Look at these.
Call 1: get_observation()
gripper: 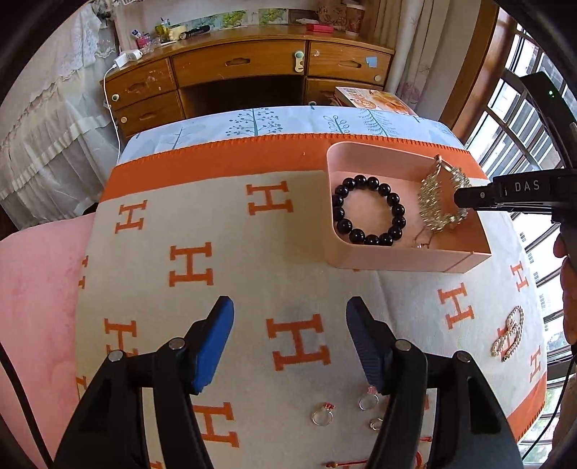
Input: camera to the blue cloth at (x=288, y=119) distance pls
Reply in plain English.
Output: About 31.1 centimeters.
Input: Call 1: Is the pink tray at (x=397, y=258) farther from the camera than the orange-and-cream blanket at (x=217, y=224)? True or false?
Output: false
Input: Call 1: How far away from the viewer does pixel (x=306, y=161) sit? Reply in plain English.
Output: 26.1 centimeters.
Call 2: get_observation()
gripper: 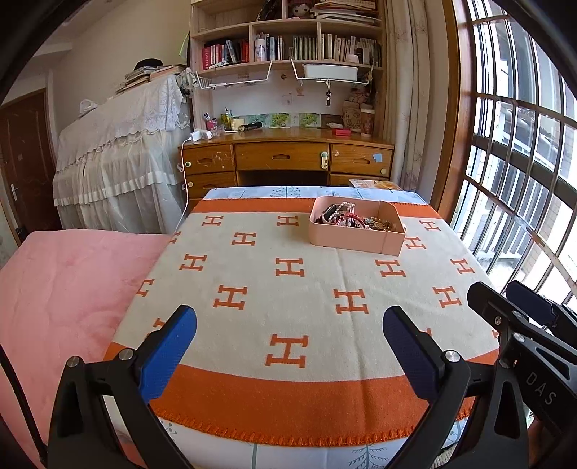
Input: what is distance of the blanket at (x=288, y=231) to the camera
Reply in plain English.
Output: Roughly 44.9 centimeters.
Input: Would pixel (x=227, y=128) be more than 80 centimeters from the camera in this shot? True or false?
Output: true
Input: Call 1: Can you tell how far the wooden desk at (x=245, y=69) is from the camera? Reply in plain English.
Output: Its depth is about 61.2 centimeters.
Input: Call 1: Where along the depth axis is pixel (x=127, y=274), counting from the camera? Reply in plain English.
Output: Estimated at 18.8 centimeters.
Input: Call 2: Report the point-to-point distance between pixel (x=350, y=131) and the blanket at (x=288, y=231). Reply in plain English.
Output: About 94.9 centimeters, straight-line.
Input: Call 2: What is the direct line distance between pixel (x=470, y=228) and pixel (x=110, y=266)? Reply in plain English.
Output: That's roughly 138.9 centimeters.
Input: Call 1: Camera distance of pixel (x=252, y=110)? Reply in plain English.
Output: Approximately 32.4 centimeters.
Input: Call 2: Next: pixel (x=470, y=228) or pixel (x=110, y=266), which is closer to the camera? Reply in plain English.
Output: Pixel (x=110, y=266) is nearer.
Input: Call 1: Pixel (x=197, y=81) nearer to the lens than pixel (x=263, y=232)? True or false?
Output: false
